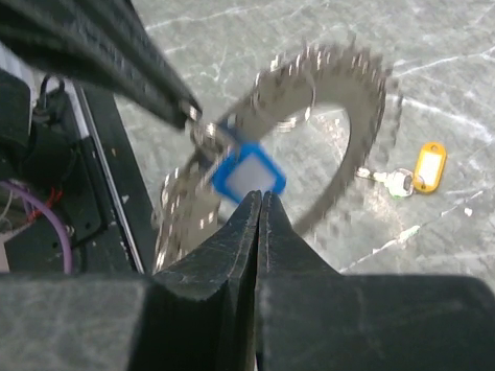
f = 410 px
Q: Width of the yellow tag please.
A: 2.2 cm
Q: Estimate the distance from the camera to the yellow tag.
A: 36.3 cm
